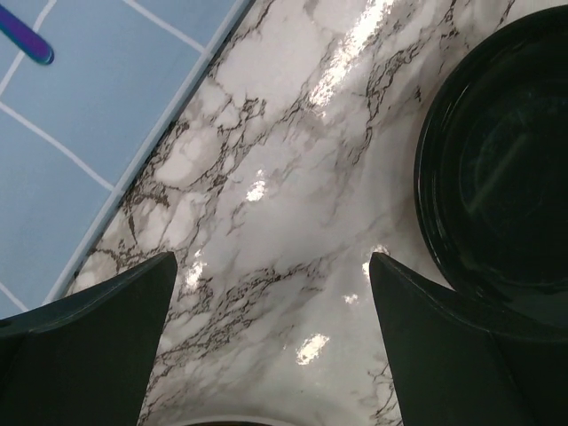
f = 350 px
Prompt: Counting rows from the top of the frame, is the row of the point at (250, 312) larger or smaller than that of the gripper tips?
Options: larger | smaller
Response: larger

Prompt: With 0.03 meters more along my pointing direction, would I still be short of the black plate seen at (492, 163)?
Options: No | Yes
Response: Yes

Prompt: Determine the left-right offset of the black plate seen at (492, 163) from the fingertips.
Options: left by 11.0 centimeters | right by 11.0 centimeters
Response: right by 11.0 centimeters

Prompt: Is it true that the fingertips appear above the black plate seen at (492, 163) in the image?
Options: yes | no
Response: no

